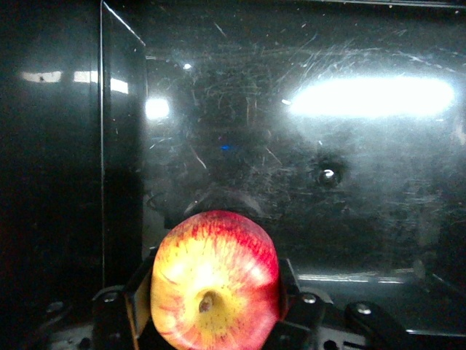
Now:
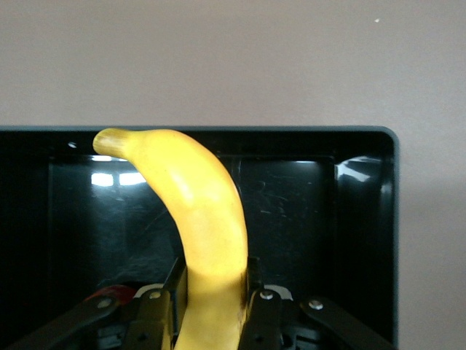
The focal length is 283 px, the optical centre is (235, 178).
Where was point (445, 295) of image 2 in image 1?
out of view
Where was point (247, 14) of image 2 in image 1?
out of view
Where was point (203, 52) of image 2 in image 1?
out of view
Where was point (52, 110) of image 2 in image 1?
out of view
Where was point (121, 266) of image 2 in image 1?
[221, 184]
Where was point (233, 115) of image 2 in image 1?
out of view
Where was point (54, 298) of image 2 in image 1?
[113, 229]
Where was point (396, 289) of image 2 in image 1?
out of view
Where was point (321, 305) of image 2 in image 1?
on the gripper
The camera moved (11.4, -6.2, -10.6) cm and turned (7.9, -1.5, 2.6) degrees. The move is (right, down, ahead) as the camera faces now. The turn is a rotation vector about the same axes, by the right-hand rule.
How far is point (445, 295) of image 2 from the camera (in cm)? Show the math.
Same point in image 1: out of view, so can't triangulate
Depth ~ 28.2 cm
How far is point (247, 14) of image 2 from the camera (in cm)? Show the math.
Same point in image 1: out of view, so can't triangulate
Depth ~ 29.4 cm
